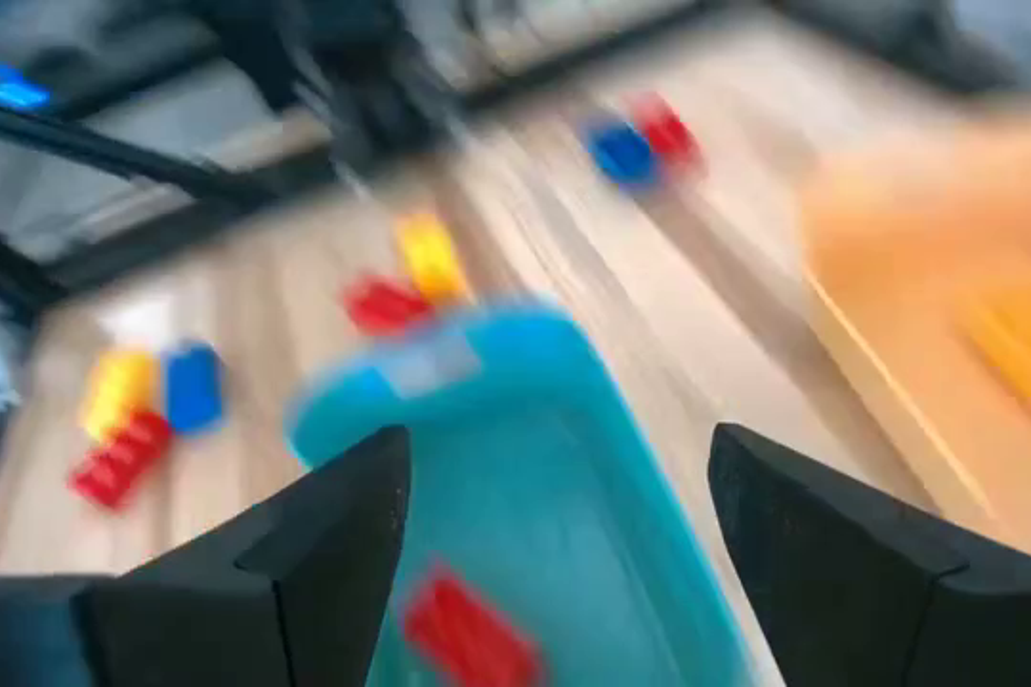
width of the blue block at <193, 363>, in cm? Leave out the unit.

3.8

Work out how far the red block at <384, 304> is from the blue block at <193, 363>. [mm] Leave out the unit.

140

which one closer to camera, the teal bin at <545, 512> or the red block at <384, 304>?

teal bin

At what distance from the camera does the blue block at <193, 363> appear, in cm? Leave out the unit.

42.3

